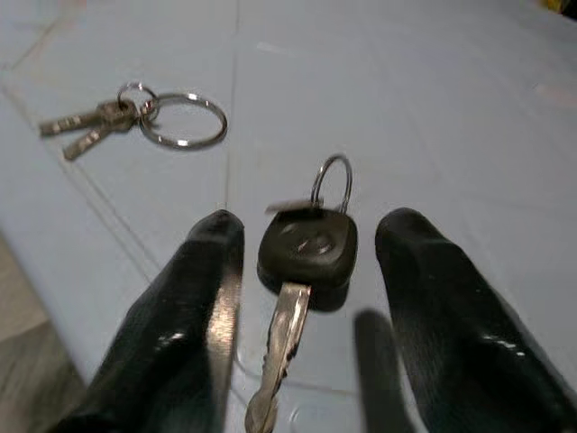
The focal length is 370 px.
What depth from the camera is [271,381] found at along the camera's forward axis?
106 millimetres

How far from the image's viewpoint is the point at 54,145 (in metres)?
0.154

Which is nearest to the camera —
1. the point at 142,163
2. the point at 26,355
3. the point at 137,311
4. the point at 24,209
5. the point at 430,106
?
the point at 137,311

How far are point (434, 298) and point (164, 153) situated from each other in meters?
0.134

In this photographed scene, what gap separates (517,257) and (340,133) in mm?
109

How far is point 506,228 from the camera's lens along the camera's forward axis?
0.183 metres

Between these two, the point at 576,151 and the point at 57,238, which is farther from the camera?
the point at 576,151

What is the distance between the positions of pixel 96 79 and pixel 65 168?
70 mm

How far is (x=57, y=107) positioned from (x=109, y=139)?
0.107ft

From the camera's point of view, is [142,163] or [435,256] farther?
[142,163]

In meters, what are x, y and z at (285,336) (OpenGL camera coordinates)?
(-0.001, -0.040, -0.115)

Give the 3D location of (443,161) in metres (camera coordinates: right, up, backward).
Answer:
(0.091, 0.027, -0.213)

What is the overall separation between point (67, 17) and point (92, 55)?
5.1 centimetres

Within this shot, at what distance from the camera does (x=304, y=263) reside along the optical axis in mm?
124

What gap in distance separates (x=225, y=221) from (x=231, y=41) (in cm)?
20.1

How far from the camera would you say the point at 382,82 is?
270 mm

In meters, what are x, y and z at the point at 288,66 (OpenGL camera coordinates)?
(0.001, 0.098, -0.253)

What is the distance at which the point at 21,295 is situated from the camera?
11.1 centimetres

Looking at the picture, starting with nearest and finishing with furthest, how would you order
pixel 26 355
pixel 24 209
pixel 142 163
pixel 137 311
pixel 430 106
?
1. pixel 137 311
2. pixel 26 355
3. pixel 24 209
4. pixel 142 163
5. pixel 430 106

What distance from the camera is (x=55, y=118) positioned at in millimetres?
165

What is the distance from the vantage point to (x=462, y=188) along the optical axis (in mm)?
198

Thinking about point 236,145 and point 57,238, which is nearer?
point 57,238

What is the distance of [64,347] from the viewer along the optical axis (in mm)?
103
